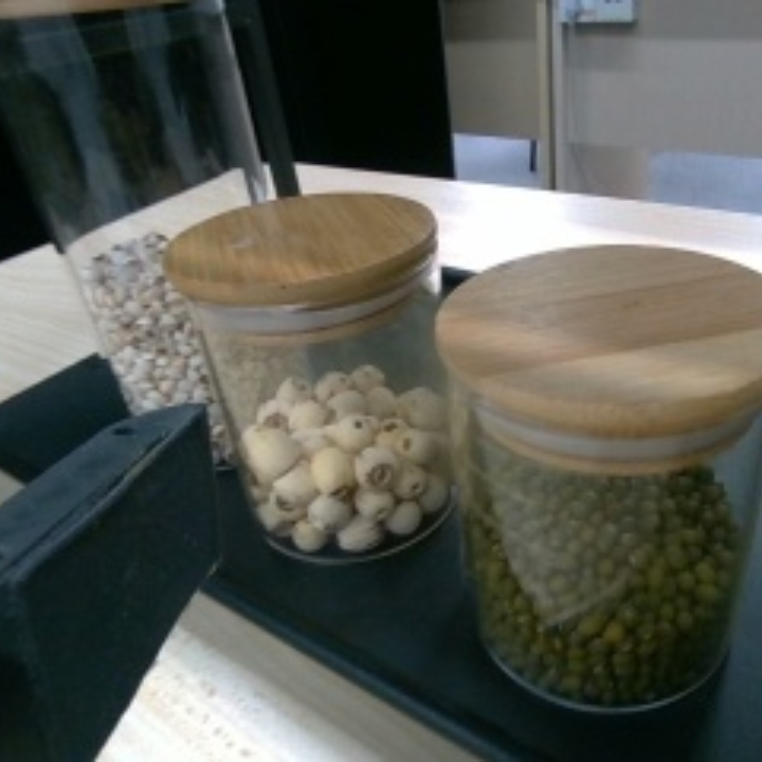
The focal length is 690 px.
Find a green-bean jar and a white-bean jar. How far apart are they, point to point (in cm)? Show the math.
Green-bean jar: at (611, 490), depth ≈ 14.7 cm
White-bean jar: at (319, 382), depth ≈ 20.4 cm
Difference in the image plane ≈ 7.8 cm
Depth difference = 20.4 − 14.7 = 5.7 cm
Total distance = √(difference in the image plane² + depth difference²) = √(7.8² + 5.7²) = 9.7 cm
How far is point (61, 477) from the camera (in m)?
0.074
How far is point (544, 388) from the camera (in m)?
0.142
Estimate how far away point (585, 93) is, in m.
1.866
